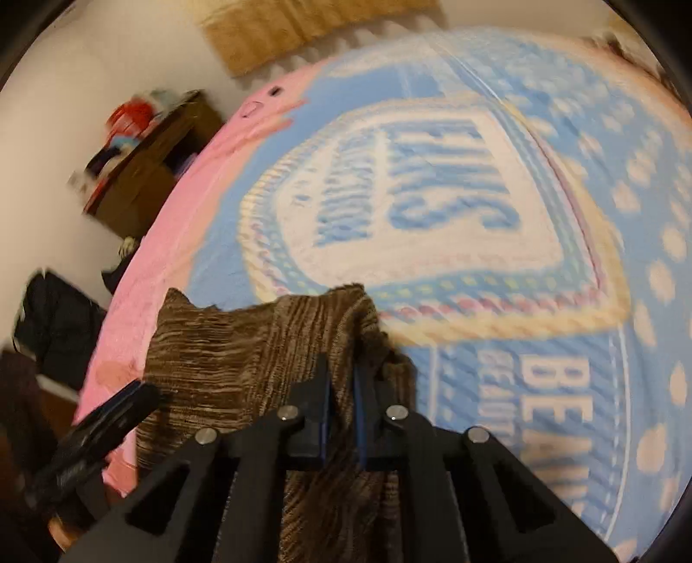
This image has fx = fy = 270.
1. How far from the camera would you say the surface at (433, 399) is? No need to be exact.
120mm
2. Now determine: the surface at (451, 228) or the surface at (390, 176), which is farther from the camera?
The surface at (390, 176)
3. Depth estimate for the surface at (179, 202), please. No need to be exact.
411mm
